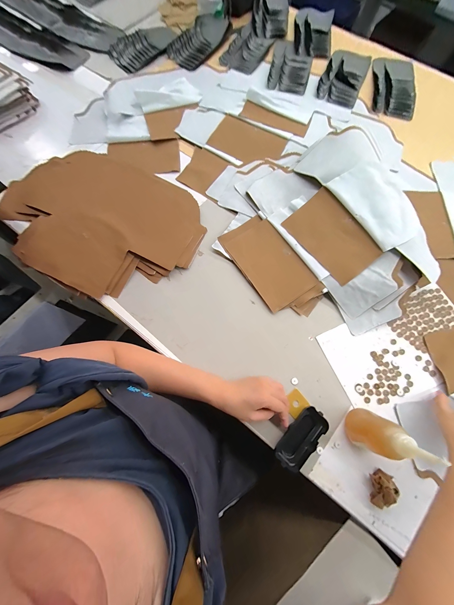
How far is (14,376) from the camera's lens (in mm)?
194

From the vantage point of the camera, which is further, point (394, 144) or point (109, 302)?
point (394, 144)

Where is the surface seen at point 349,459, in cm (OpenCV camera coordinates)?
(22.6, 29.0, 40.3)

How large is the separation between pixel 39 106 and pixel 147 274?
0.625 metres

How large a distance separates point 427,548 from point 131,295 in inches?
23.48

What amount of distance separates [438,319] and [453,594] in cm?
43.2

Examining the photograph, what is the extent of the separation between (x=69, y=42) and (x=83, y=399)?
1081 millimetres

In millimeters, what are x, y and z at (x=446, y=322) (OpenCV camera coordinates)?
(478, 42, 476)

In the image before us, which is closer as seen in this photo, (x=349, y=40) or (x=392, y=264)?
(x=392, y=264)

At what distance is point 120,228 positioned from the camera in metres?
0.517

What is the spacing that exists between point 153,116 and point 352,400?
89.8 centimetres

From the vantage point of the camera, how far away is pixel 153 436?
9.64 inches

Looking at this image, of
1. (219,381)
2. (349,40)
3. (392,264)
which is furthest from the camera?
(349,40)

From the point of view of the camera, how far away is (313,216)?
0.511 meters

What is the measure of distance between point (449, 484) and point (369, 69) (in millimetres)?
1090

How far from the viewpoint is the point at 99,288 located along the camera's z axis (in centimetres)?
50.0

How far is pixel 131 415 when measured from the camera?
24.8cm

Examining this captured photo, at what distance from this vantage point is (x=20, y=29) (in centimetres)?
67.3

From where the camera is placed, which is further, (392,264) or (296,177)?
(296,177)

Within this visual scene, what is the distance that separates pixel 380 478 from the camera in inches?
14.65

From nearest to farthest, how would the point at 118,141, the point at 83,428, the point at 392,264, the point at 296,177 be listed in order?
the point at 83,428 → the point at 392,264 → the point at 296,177 → the point at 118,141

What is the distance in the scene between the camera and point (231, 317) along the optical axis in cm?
49.2

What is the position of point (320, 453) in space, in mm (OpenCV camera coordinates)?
(173, 279, 406)
